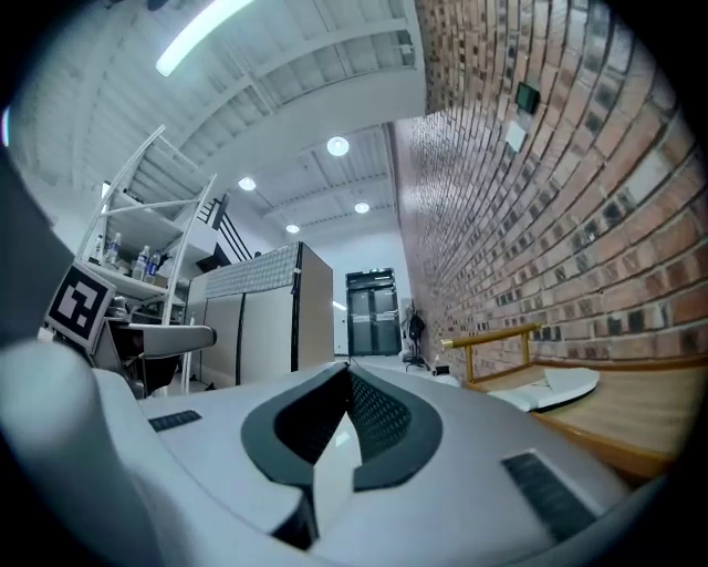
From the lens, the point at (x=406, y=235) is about 4.54 m away.
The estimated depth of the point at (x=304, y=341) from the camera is 1.55 m.
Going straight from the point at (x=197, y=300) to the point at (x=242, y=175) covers 2.20 m.
